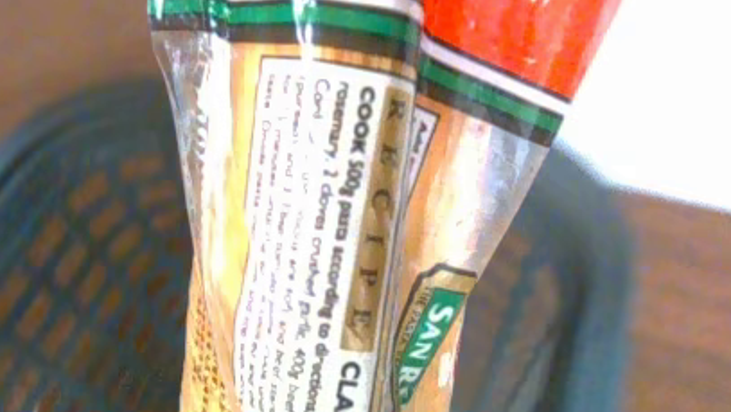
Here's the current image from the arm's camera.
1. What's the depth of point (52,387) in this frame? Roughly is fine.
Around 328 millimetres.
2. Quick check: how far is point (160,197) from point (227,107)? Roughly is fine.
Around 320 millimetres.
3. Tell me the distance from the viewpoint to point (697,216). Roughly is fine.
Around 552 millimetres.
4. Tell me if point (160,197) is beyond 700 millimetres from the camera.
No.
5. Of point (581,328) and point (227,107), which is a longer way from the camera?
Point (581,328).
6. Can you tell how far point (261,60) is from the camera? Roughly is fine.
Around 65 millimetres.
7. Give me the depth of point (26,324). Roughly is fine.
Around 308 millimetres.
